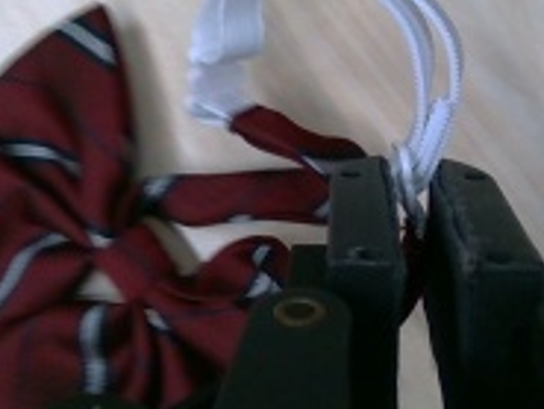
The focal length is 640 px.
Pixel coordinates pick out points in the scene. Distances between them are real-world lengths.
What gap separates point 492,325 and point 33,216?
0.134 metres

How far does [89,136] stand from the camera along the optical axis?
166mm

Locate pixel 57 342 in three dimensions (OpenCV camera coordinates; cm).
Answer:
(-5.5, 3.5, 17.4)

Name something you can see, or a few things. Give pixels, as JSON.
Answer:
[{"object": "red striped fabric bow tie", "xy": [13, 251]}]

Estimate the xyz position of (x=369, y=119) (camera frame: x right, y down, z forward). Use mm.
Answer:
(26, -23, 169)

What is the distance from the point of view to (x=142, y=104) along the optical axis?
0.180 meters

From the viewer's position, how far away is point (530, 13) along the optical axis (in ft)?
0.529

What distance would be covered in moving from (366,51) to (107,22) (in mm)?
69

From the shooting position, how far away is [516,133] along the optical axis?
0.162 meters

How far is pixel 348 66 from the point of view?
16.9cm

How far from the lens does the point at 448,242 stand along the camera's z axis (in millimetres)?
82

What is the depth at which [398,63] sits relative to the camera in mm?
167

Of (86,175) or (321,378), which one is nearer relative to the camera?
(321,378)

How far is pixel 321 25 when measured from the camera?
6.71 inches

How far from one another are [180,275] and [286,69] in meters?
0.061

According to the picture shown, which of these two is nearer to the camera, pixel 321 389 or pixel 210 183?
pixel 321 389
